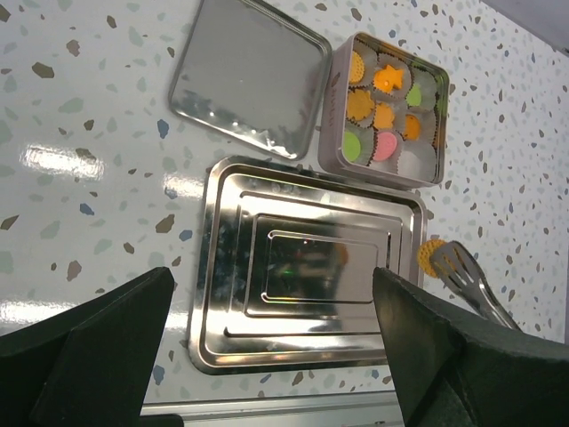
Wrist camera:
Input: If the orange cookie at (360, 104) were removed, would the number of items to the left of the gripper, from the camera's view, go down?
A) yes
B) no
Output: B
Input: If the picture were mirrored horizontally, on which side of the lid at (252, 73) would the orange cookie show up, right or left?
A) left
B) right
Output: A
